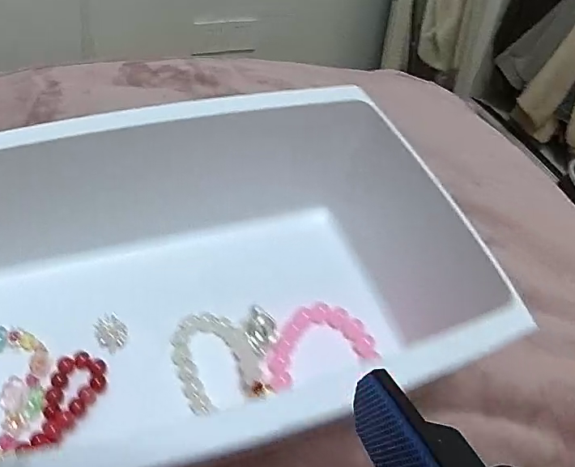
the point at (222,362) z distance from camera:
10.7 inches
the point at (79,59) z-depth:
36.0 inches
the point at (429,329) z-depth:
11.1 inches
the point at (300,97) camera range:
11.3 inches
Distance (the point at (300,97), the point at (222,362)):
6.3 inches
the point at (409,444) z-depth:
3.6 inches
